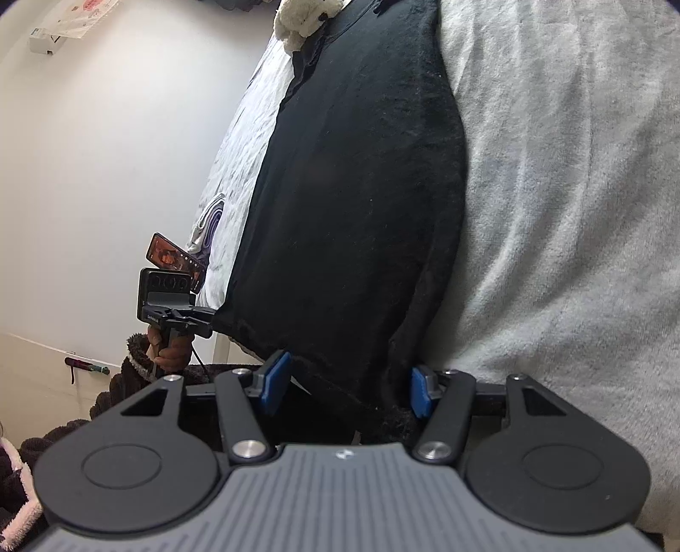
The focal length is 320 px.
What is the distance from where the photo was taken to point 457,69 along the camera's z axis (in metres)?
0.149

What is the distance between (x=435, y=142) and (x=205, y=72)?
89.69 inches

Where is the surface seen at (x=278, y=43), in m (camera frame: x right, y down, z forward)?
(-0.285, -1.067, 1.096)

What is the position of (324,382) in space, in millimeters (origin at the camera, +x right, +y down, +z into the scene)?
(-10, 59, 178)

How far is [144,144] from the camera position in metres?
1.490

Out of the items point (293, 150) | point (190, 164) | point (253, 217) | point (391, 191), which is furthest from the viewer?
point (190, 164)

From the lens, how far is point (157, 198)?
61.02 inches

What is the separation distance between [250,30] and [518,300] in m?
2.746

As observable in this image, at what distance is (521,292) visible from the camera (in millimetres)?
100

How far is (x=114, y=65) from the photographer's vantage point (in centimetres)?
128.9

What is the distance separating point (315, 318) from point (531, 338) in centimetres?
14.9

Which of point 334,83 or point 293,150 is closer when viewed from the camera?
point 334,83

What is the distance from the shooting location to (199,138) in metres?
1.687

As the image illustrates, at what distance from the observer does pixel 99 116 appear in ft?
4.261

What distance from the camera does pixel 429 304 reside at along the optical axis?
133mm

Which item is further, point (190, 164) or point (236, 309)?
point (190, 164)

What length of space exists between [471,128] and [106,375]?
5.984 feet

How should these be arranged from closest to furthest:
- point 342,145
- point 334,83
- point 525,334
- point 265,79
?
point 525,334 → point 342,145 → point 334,83 → point 265,79

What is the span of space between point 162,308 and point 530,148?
475 mm

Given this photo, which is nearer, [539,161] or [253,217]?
[539,161]

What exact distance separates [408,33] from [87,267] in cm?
182.2

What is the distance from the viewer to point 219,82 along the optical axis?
1743 millimetres

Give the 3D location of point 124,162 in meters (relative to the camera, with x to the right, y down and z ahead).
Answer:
(-1.269, -0.695, 1.429)
